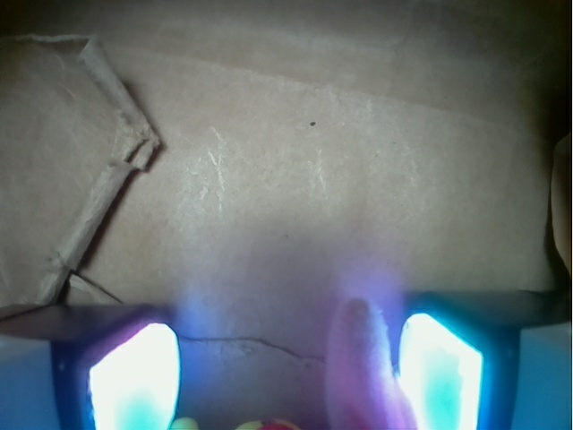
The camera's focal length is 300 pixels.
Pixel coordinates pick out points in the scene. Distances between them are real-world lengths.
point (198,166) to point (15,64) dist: 7.7 cm
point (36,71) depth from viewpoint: 9.2 cm
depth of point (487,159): 8.1 cm
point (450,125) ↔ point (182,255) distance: 8.8 cm
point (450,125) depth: 8.3 cm
